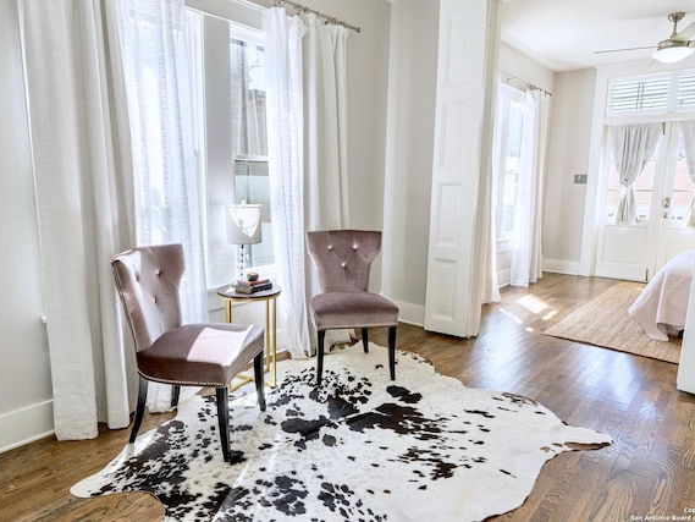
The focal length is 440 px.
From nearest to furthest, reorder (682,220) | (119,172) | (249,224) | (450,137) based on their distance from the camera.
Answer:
1. (119,172)
2. (249,224)
3. (450,137)
4. (682,220)

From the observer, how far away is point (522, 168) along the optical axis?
5.89 meters

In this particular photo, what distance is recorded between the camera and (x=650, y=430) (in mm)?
2448

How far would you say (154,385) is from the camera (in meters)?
2.52

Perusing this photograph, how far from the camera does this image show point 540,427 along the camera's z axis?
2451 millimetres

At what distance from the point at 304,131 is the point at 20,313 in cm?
214

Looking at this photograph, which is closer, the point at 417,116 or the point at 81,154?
the point at 81,154

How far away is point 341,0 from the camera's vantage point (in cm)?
363

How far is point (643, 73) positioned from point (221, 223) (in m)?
6.12

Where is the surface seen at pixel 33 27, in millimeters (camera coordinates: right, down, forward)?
(-1396, -1037, 1959)

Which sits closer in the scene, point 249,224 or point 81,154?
point 81,154

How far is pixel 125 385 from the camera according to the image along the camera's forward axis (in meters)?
2.34

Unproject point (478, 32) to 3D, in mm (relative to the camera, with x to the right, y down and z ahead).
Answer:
(1037, -1815, 3527)

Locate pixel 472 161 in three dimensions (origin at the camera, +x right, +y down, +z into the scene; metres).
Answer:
(1.02, -0.81, 3.65)

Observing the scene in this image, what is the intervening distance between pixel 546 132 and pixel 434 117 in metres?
3.34

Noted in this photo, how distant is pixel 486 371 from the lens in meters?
3.23

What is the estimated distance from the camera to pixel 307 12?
3304 millimetres

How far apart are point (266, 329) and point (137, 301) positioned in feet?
3.08

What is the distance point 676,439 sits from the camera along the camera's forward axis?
2.36 metres

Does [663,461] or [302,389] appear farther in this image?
[302,389]

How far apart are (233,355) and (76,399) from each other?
34.3 inches

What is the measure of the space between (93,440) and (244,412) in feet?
2.49

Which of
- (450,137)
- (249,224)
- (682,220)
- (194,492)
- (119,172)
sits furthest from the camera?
(682,220)
